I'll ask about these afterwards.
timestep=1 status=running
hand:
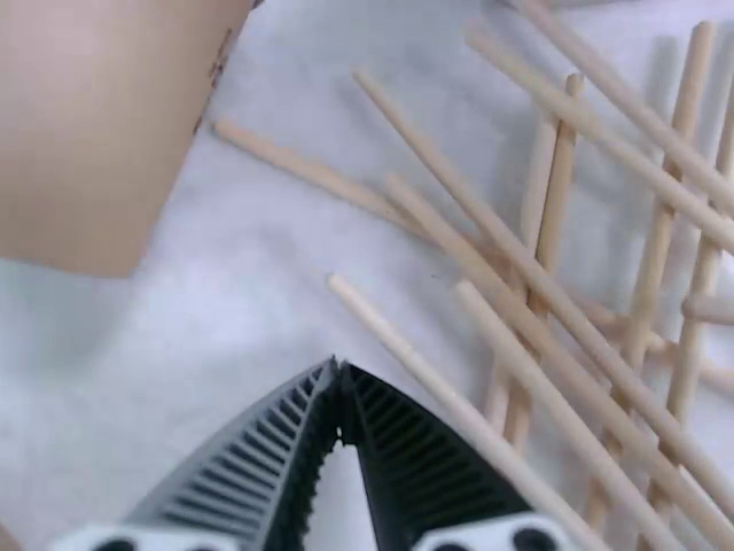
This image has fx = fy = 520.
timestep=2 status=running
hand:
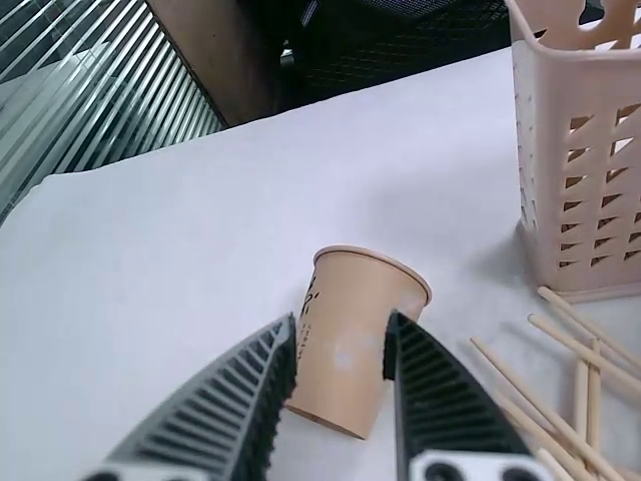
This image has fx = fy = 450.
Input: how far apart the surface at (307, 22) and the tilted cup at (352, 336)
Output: ~742 mm
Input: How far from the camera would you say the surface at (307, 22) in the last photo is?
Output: ~820 mm
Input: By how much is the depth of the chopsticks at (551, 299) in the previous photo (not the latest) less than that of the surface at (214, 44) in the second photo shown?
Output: 965 mm
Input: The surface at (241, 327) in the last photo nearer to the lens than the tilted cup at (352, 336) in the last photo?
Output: no
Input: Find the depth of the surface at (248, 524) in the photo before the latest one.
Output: ~82 mm
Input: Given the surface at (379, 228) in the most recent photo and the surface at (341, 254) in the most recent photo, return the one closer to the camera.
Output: the surface at (341, 254) in the most recent photo
